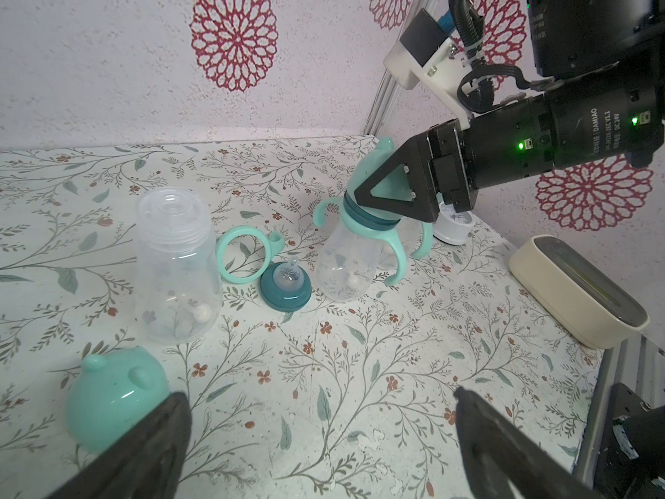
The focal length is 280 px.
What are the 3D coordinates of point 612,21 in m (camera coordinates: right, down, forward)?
(0.157, -0.119, 0.156)

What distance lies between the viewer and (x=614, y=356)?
484 millimetres

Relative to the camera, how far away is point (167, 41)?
44.6cm

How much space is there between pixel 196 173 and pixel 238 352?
12.00 inches

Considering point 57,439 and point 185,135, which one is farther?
point 185,135

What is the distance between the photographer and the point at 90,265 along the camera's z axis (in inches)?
11.96

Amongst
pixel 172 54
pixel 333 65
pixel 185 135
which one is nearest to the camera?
pixel 172 54

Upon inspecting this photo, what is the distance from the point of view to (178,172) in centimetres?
44.8

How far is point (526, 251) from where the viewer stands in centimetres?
53.0

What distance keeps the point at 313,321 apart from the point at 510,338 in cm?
31.8

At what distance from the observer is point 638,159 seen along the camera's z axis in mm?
187

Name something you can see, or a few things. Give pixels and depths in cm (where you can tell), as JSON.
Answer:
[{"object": "dark teal collar", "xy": [284, 300], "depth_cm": 32.9}, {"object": "loose mint eared dome cap", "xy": [116, 397], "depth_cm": 19.5}, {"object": "loose mint two-handled ring", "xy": [274, 241]}, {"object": "open clear plastic bottle", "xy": [178, 268]}, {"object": "assembled bottle", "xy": [347, 263], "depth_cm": 33.8}]

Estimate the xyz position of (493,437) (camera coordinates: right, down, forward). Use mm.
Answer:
(43, 47, 76)

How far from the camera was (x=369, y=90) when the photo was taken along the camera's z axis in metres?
0.788

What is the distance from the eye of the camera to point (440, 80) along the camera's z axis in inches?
8.89

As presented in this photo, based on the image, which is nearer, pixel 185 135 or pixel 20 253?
pixel 20 253

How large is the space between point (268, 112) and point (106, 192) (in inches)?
14.70

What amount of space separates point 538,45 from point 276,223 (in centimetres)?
35.5
